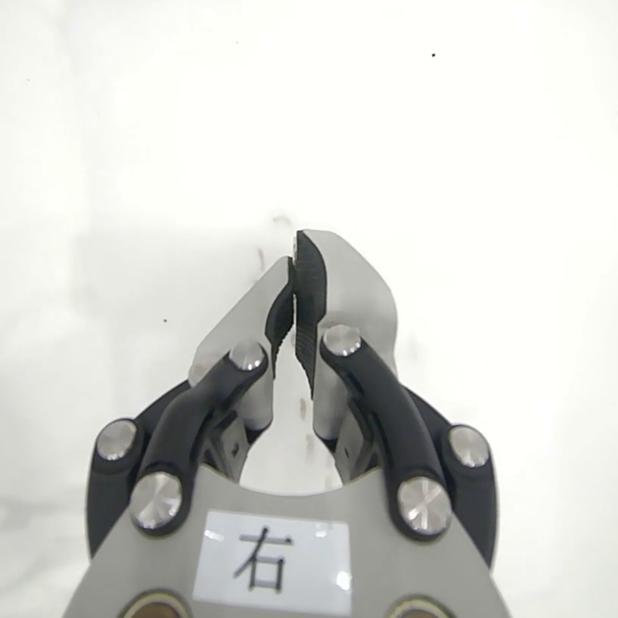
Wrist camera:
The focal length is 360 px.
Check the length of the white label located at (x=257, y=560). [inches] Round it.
It's about 1 inch long.
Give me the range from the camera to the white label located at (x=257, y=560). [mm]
It's about 52 millimeters away.
